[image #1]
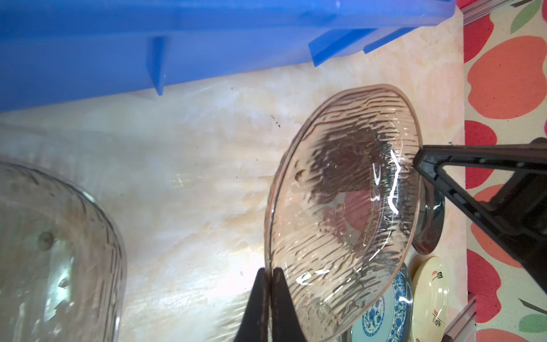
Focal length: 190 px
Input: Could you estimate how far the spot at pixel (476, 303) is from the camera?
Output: ~51.8 cm
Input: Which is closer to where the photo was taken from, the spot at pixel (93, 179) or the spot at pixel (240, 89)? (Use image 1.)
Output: the spot at pixel (93, 179)
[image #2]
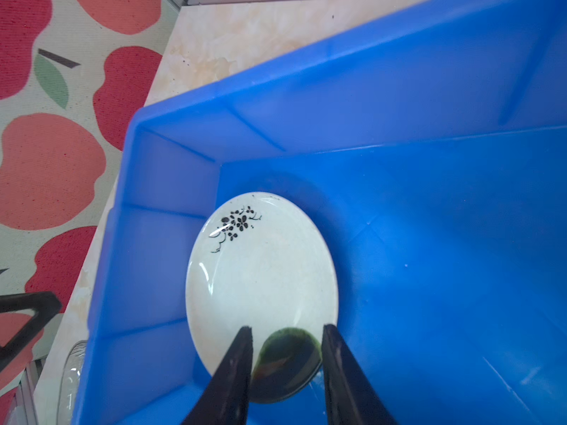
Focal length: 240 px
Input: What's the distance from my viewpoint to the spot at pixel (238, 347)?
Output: ~8.0 cm
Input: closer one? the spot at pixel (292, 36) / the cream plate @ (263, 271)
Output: the cream plate @ (263, 271)
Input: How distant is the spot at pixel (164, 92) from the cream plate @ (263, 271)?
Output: ~32.6 cm
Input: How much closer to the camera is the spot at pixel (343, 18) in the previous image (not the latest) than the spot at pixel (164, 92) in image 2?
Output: 27.9 cm
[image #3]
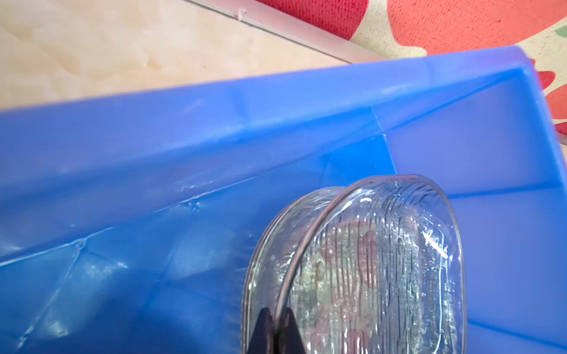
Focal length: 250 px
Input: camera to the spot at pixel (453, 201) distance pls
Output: ~18.6 cm
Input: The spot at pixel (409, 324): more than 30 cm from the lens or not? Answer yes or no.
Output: no
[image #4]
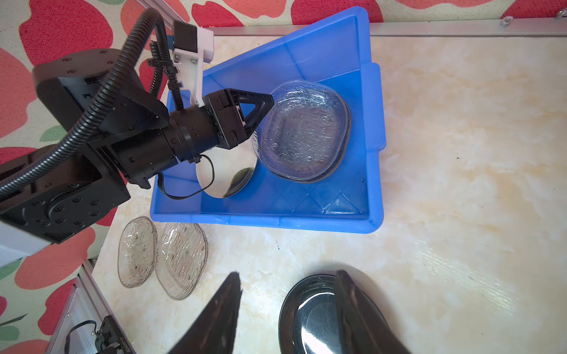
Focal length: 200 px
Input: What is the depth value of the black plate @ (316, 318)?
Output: ~27.7 cm
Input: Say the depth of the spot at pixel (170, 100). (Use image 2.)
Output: ~17.3 cm
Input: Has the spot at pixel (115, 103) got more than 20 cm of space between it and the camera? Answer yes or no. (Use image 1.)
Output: no
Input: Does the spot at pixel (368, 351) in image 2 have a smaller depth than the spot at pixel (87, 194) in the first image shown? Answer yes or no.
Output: no
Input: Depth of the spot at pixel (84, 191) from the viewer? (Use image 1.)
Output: ~11.3 cm
